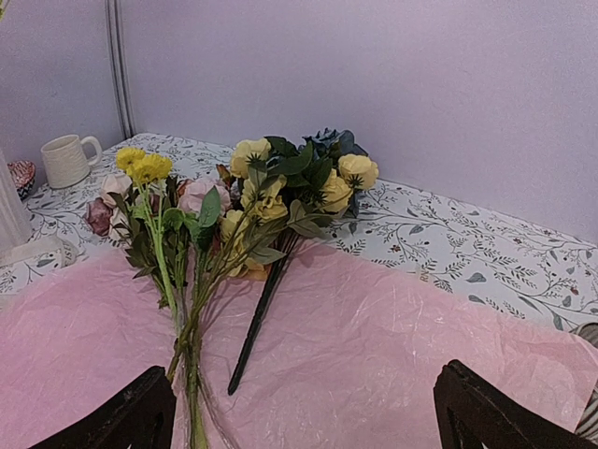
The distance separating the dark stem at pixel (x=285, y=243) from the fingertips is 0.290m.
